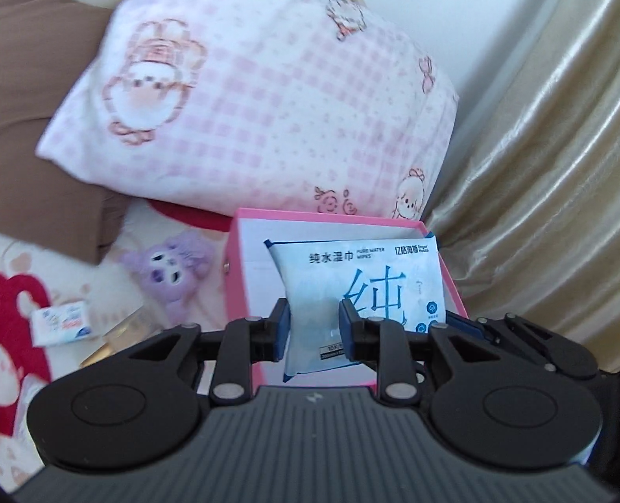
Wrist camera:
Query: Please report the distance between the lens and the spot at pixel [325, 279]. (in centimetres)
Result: Roughly 15.6 centimeters.
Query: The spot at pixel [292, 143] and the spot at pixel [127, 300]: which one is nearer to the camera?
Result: Going with the spot at pixel [127, 300].
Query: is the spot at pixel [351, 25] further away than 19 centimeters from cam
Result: Yes.
